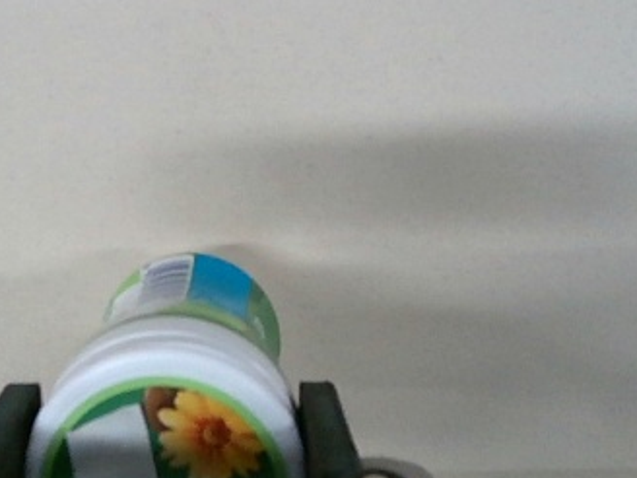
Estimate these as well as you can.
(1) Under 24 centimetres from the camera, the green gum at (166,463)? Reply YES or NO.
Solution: YES
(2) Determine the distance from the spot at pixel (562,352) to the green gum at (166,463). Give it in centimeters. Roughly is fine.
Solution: About 17 centimetres
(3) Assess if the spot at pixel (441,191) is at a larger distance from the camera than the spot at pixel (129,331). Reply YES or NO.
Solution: YES
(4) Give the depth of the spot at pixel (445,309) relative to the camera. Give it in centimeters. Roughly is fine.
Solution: About 26 centimetres
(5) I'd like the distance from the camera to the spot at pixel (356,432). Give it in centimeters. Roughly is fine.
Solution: About 27 centimetres
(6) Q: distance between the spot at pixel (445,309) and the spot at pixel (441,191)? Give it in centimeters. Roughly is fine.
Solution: About 4 centimetres
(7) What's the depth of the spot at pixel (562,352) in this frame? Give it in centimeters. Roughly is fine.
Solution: About 27 centimetres
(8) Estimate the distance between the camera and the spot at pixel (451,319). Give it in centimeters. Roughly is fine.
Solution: About 26 centimetres
